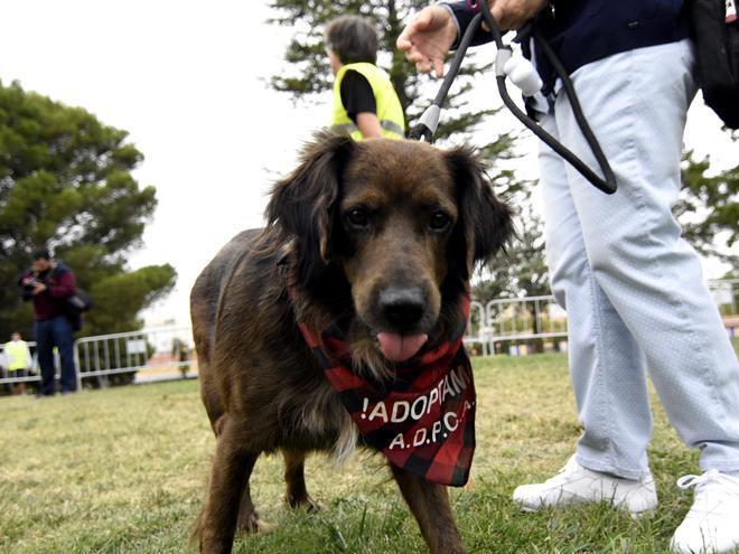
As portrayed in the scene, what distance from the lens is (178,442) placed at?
5360mm

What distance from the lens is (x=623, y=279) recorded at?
89.3 inches

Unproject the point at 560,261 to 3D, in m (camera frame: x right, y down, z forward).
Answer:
(0.70, -0.06, 2.64)

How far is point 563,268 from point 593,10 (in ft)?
2.92

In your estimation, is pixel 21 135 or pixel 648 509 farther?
pixel 21 135

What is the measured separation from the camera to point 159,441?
5460mm

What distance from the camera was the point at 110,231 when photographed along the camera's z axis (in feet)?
93.7

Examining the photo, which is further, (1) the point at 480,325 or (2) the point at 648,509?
(1) the point at 480,325

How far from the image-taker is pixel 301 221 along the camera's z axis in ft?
7.11

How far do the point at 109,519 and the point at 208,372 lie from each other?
0.78m

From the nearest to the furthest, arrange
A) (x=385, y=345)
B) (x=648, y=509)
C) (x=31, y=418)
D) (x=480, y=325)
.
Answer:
(x=385, y=345) → (x=648, y=509) → (x=31, y=418) → (x=480, y=325)

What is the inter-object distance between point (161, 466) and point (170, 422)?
88.3 inches

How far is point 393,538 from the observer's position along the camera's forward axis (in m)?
2.43

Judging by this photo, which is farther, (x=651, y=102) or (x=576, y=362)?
(x=576, y=362)

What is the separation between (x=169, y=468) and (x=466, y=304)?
9.06ft

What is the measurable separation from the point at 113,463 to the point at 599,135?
3.76 meters

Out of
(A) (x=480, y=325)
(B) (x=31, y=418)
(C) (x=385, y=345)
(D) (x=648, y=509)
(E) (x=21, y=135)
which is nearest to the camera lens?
(C) (x=385, y=345)

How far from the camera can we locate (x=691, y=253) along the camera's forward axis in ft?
7.44

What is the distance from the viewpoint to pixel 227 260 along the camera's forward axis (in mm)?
2981

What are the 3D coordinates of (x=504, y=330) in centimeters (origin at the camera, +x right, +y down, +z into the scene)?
(314, 125, 1664)

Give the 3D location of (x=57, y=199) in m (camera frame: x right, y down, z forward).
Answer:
(-11.36, -2.82, 26.72)

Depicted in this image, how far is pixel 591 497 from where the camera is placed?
255 centimetres

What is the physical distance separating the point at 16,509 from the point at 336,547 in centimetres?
195
